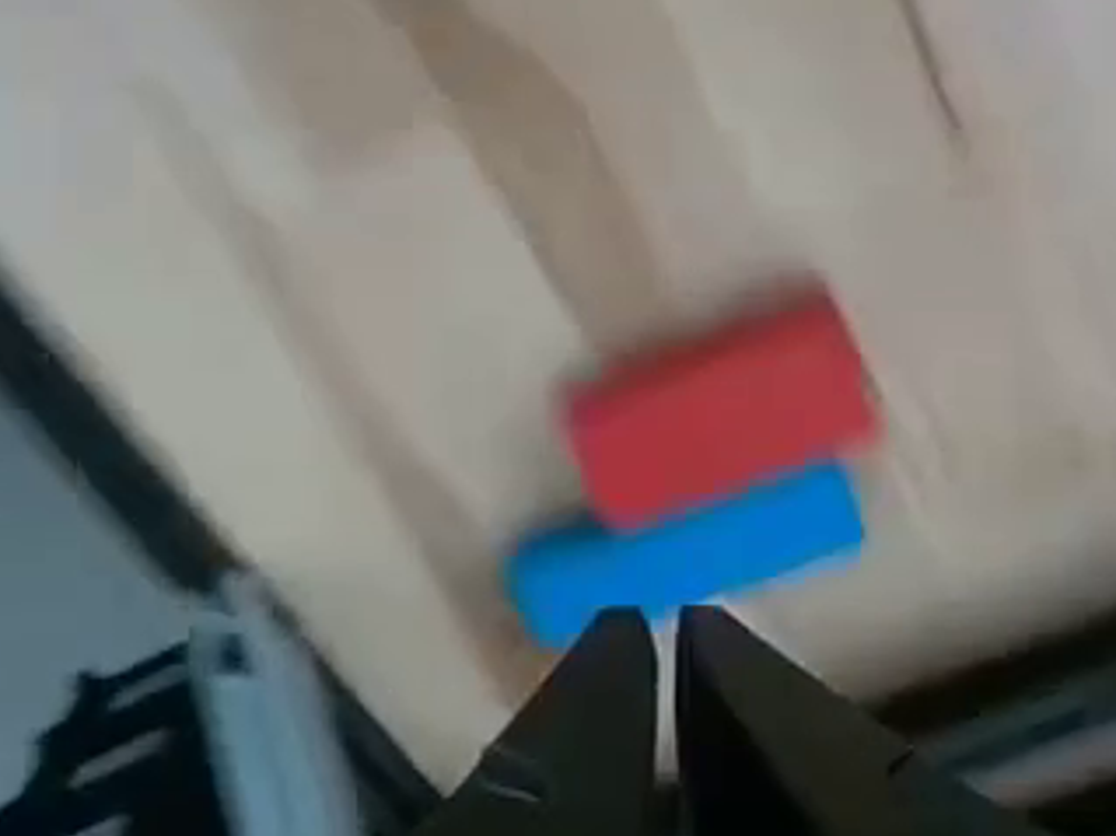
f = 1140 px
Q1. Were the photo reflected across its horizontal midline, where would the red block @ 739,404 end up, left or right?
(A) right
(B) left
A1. A

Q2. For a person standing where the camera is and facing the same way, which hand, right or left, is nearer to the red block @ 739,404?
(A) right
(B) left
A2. A

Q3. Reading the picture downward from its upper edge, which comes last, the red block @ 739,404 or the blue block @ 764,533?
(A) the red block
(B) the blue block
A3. B

